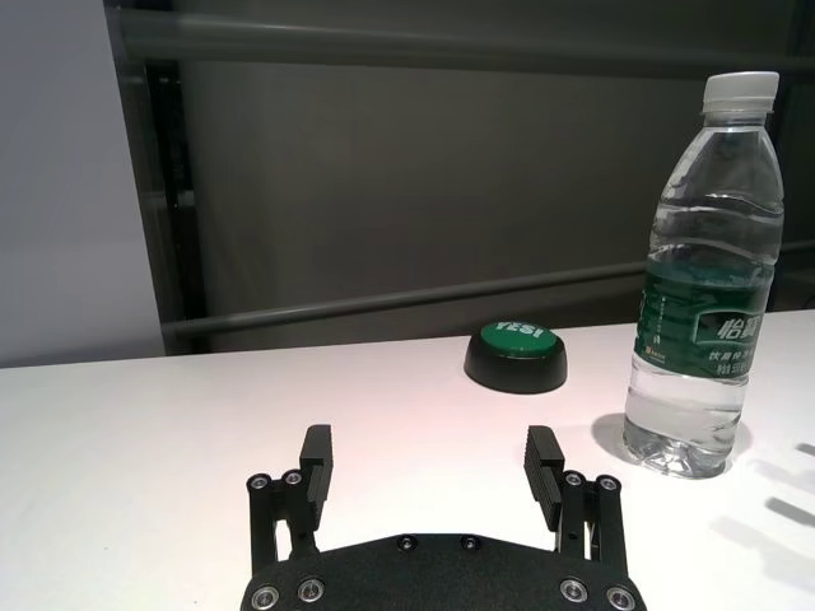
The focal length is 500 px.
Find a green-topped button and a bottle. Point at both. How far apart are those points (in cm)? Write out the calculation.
Green-topped button: at (513, 357), depth ≈ 38.5 cm
Bottle: at (720, 210), depth ≈ 25.6 cm
Gap across the image ≈ 11.9 cm
Depth gap = 38.5 - 25.6 = 12.9 cm
Total distance = √(gap across the image² + depth gap²) = √(11.9² + 12.9²) = 17.6 cm
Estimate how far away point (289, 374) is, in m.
0.42
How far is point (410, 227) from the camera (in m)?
0.90
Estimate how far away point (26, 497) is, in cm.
27.9
